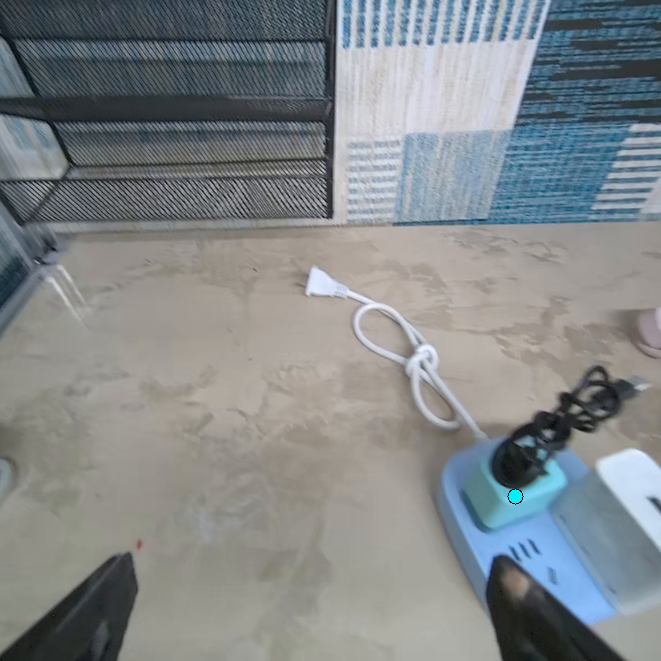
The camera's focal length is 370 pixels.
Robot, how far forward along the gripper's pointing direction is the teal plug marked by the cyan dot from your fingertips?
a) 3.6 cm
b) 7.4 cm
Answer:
b) 7.4 cm
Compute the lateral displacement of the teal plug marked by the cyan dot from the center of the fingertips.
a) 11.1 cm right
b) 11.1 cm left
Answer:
a) 11.1 cm right
